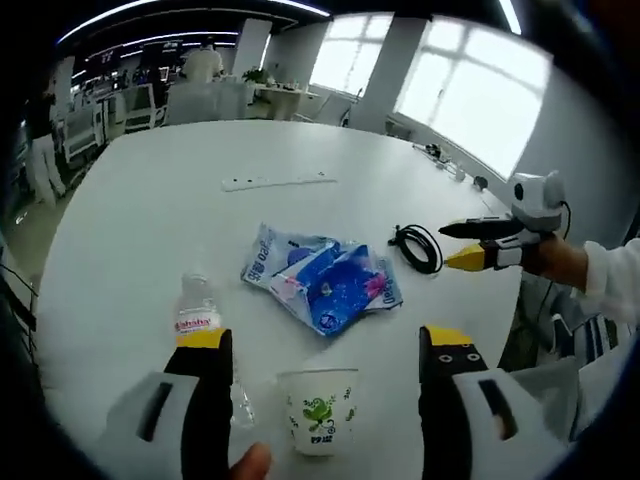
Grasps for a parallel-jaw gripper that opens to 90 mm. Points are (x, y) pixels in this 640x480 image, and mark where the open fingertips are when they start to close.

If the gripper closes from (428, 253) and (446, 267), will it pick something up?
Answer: No

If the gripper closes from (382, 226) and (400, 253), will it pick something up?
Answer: No

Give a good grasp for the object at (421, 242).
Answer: [[424, 258], [442, 273]]

